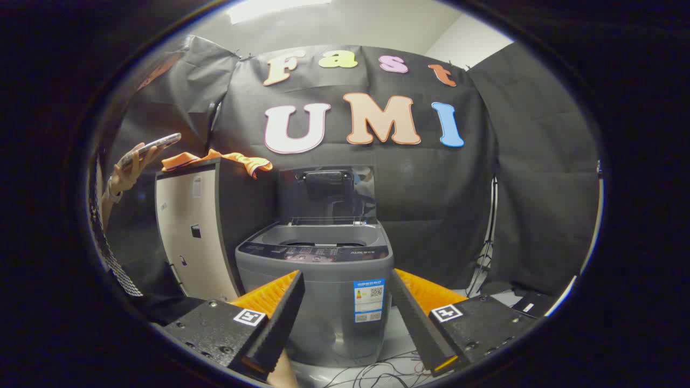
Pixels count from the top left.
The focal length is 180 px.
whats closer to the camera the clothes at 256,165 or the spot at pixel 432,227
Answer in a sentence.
Of the clothes at 256,165 and the spot at pixel 432,227, the lower depth value goes to the clothes at 256,165.
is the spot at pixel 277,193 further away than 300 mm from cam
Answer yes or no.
Yes
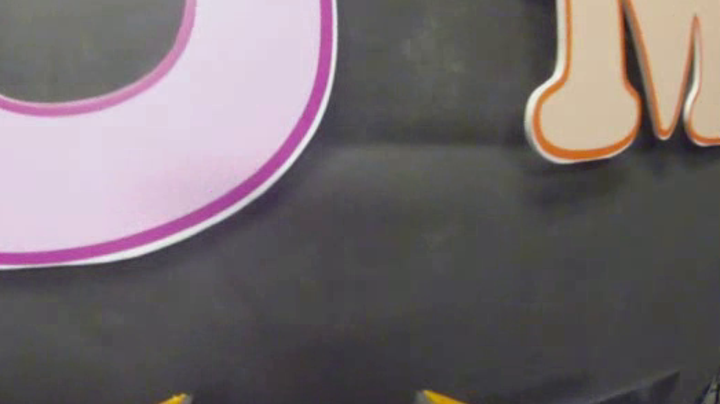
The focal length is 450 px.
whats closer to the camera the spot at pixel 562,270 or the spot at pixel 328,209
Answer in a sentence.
Of the spot at pixel 562,270 and the spot at pixel 328,209, the lower depth value goes to the spot at pixel 328,209.
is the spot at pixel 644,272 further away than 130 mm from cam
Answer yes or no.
Yes
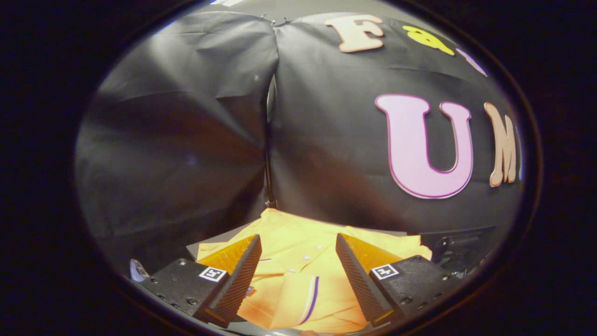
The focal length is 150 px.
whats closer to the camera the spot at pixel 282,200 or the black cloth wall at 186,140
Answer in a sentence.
Of the spot at pixel 282,200 and the black cloth wall at 186,140, the lower depth value goes to the black cloth wall at 186,140.
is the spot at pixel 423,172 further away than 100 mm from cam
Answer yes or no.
Yes
